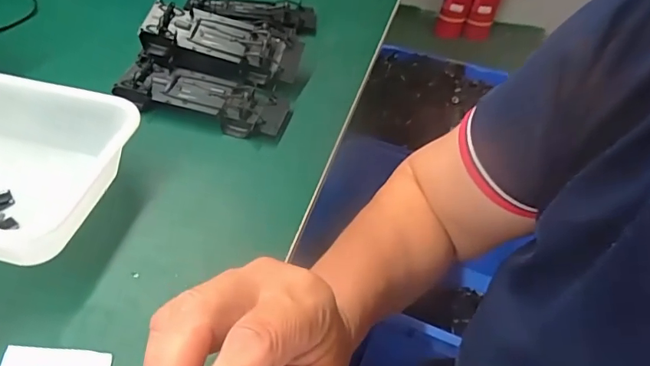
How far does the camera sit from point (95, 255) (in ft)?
1.19

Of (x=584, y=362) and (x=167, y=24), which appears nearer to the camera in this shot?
(x=584, y=362)

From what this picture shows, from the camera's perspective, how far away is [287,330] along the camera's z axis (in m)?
0.18

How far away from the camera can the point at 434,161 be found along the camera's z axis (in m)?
0.38

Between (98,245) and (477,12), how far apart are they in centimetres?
259.5

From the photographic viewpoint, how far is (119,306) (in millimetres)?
342

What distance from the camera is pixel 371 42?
2.616 feet

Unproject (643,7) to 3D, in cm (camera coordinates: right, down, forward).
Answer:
(13.5, -7.7, 23.3)

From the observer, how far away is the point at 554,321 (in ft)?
0.85

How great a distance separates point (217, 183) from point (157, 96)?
0.13 m

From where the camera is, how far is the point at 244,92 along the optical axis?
0.52 m

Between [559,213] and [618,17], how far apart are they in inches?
3.73

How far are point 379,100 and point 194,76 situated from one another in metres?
0.93

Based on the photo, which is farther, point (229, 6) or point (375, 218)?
point (229, 6)

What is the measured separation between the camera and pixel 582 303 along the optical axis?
24.5 centimetres

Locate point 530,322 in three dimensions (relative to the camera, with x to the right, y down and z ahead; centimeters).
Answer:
(10.5, 7.3, 27.6)

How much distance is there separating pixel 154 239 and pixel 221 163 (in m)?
0.12

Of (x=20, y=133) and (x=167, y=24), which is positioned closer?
(x=20, y=133)

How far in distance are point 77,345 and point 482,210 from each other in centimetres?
29.6

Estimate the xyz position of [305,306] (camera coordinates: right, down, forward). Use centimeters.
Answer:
(-0.9, 5.0, 19.7)

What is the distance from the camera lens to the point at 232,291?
0.19 meters

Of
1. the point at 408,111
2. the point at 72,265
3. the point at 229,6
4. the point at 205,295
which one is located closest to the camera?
the point at 205,295

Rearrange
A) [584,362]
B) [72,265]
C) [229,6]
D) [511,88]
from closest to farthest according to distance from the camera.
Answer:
[584,362]
[511,88]
[72,265]
[229,6]
